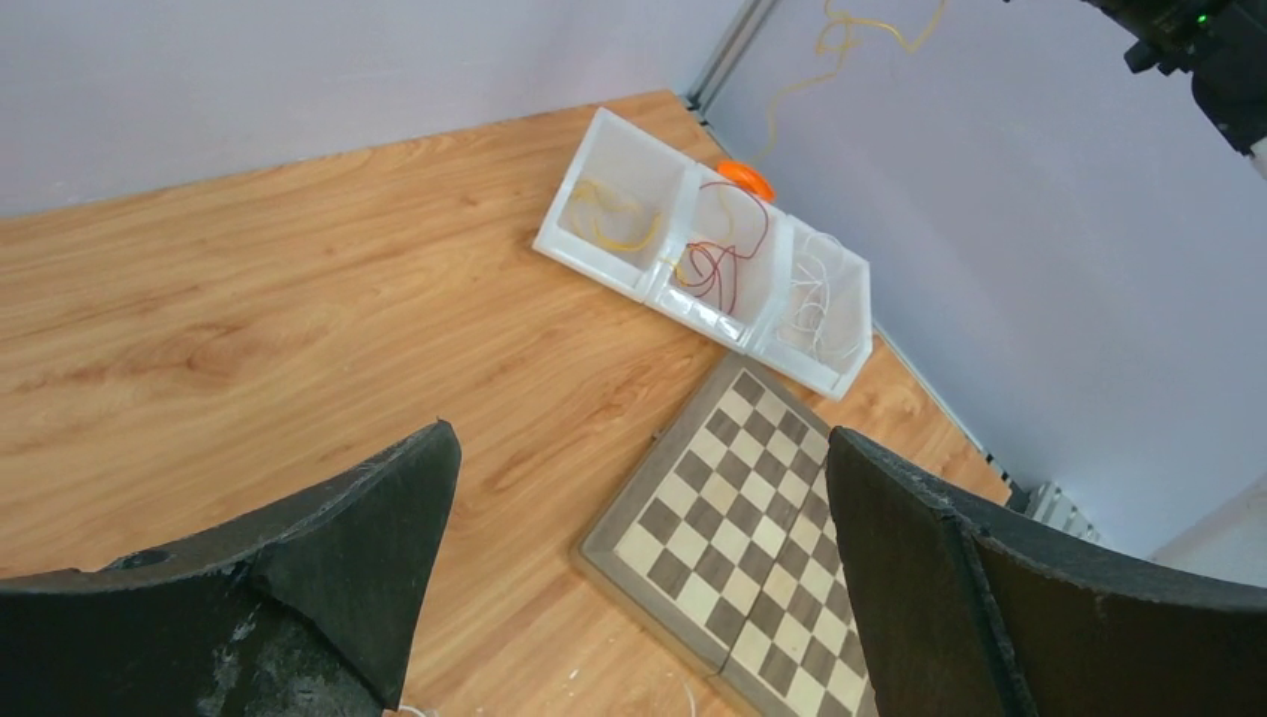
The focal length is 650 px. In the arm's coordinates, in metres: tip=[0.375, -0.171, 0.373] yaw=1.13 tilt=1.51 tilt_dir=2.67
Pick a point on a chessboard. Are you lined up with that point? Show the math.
Chessboard: at (705, 548)
Spot straight below the gripper: (417, 683)
Error right in the picture ≈ 0.208 m
Error up in the picture ≈ 0.114 m
Picture right, in the arm's axes = (cos(yaw), sin(yaw)) = (cos(1.13), sin(1.13)) = (0.427, 0.904)
Picture up, in the arm's axes = (-sin(yaw), cos(yaw)) = (-0.904, 0.427)
Move = error right * picture right + error up * picture up = 0.208 * (0.427, 0.904) + 0.114 * (-0.904, 0.427) = (-0.014, 0.237) m
New position = tip + move = (0.375, -0.171) + (-0.014, 0.237) = (0.361, 0.066) m
Distance to move = sqrt((-0.014)^2 + 0.237^2) = 0.237 m
Lined up (within 0.02 m)? 0.237 >= 0.02, so no
